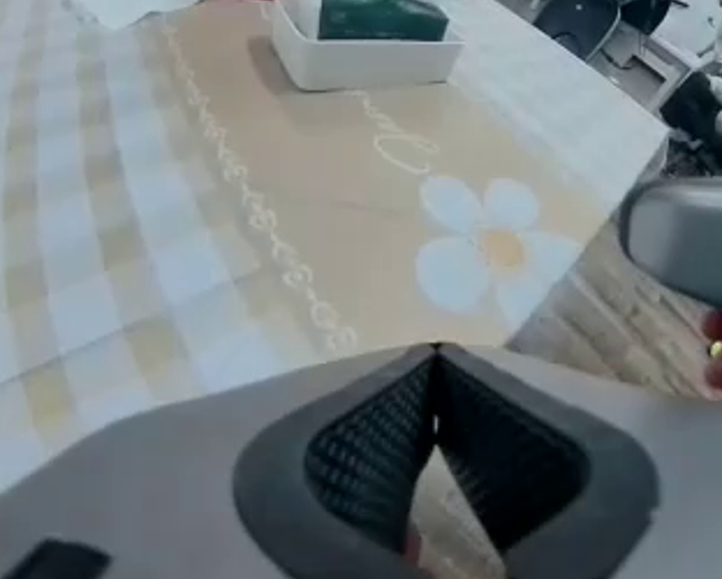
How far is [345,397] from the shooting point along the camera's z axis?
8.6 centimetres

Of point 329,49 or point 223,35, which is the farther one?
point 223,35

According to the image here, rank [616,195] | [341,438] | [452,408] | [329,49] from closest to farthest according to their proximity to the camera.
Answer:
[341,438] < [452,408] < [329,49] < [616,195]

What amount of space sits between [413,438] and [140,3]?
522 millimetres

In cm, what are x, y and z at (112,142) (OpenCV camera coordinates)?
(-21.0, -10.4, 25.1)

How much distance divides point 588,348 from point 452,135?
111.7 cm

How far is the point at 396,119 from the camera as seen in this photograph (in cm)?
32.8

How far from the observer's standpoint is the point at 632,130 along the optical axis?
1.455 ft

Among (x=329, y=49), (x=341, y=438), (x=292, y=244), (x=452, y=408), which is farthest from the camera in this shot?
(x=329, y=49)

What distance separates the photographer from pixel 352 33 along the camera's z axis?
0.282 meters

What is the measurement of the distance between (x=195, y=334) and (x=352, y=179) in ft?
0.536

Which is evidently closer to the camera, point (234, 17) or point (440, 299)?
point (440, 299)

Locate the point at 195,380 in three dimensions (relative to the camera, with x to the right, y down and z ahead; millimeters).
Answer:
(-90, 52, 196)

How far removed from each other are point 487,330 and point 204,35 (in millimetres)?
435

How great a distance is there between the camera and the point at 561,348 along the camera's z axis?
1.097 metres

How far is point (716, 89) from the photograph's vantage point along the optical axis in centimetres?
130.7

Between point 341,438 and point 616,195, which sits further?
point 616,195

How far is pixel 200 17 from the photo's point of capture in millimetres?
350

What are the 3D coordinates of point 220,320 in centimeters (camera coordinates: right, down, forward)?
(-8.2, 2.0, 21.3)

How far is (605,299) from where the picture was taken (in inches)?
47.98

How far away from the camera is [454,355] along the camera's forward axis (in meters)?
0.105

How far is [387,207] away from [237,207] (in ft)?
0.372

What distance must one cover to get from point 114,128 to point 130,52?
130mm
